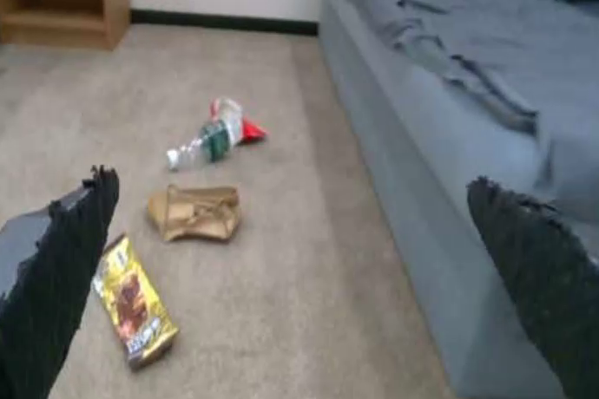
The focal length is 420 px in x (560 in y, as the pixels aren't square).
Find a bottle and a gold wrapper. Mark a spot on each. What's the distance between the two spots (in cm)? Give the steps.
Bottle: pixel (218, 136), depth ~ 99.0 cm
Gold wrapper: pixel (145, 327), depth ~ 62.5 cm
Offset across the image ~ 25.6 cm
Depth offset = 99.0 - 62.5 = 36.5 cm
Straight-line distance = sqrt(offset across the image**2 + depth offset**2) = sqrt(25.6**2 + 36.5**2) = 44.6 cm
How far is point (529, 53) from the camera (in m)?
0.646
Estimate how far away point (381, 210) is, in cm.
91.2
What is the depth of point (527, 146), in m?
0.444
